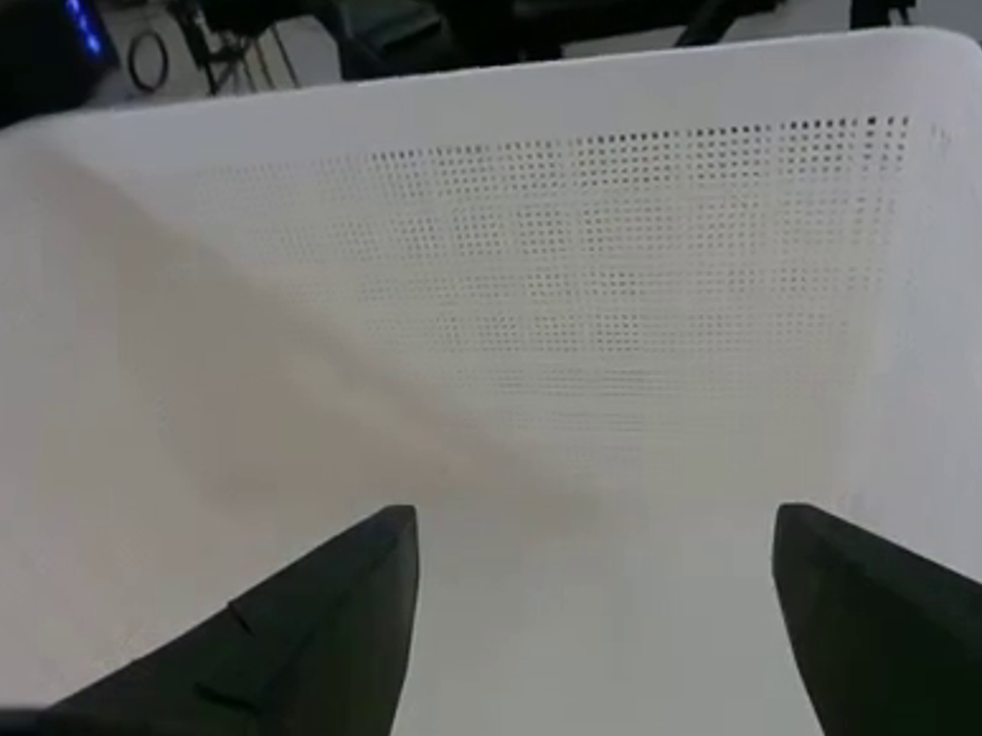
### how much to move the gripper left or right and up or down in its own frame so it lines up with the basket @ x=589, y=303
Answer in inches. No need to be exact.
right: 1 in and down: 1 in

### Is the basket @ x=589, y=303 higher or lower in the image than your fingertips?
higher

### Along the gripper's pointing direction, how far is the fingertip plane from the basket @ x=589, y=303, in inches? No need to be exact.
~9 in

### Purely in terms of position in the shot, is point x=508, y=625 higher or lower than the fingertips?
lower

